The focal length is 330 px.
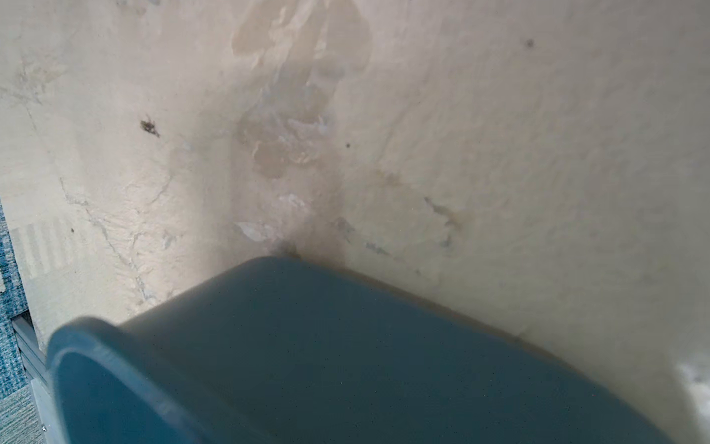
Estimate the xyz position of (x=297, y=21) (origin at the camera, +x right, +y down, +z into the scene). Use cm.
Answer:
(-1.7, -5.4, 9.1)

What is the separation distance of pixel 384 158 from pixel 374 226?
0.019 m

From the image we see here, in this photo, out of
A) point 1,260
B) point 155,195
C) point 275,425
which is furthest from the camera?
point 1,260

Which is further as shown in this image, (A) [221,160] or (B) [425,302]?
(A) [221,160]

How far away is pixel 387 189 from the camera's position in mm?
95

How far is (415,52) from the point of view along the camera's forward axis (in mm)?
81

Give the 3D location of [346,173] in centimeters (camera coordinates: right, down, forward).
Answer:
(-0.3, -1.4, 9.9)

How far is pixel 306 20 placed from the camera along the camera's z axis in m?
0.090

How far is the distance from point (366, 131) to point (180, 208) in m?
0.097

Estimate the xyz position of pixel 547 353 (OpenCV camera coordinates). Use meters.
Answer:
(0.045, 0.029, 0.090)

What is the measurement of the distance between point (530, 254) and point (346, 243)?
1.90 inches

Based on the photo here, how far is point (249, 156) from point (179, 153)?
0.133 ft

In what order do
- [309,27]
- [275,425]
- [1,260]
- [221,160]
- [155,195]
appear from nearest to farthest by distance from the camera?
[275,425] < [309,27] < [221,160] < [155,195] < [1,260]

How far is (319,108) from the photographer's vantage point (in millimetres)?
97

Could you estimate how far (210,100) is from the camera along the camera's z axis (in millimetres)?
114

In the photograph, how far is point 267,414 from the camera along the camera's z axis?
0.062 meters

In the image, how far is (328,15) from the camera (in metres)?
0.087

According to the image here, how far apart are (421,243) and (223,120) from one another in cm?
7.9

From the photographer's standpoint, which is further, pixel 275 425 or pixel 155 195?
pixel 155 195

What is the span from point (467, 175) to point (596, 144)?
0.079 feet

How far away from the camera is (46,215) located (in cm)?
22.1

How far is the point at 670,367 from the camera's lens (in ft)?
0.263

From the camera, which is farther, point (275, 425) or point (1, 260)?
point (1, 260)
